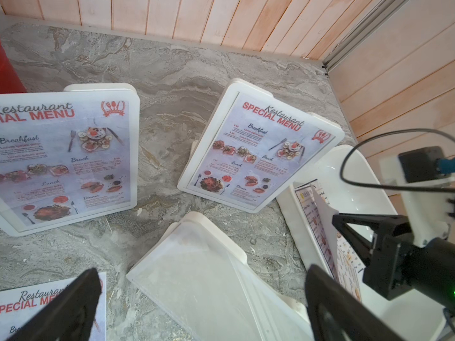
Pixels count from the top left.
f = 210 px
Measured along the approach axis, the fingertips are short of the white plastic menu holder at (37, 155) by 11.9cm.
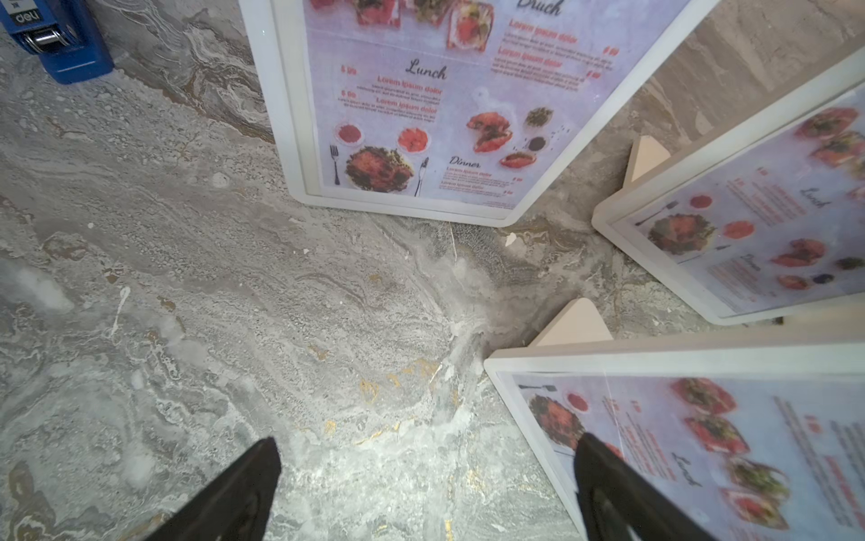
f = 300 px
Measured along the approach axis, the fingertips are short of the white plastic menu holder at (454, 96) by 9.6cm.
